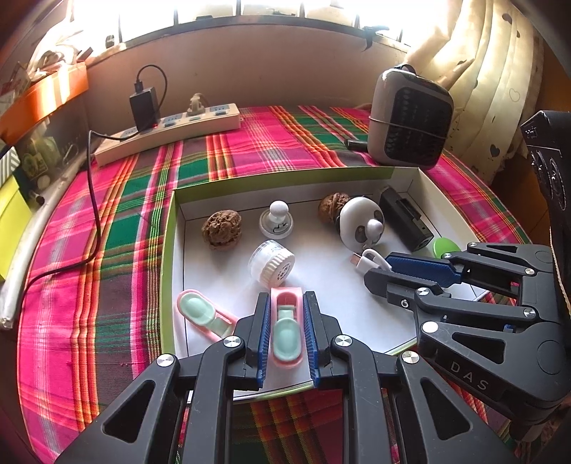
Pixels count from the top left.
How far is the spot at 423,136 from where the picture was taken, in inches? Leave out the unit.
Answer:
8.4
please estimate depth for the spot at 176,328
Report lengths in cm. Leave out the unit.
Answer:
10.5
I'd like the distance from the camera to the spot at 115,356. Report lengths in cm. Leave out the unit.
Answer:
10.1
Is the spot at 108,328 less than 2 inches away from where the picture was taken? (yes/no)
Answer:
No.
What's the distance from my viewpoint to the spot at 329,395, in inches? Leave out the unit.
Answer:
4.0
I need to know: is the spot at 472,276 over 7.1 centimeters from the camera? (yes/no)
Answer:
Yes.
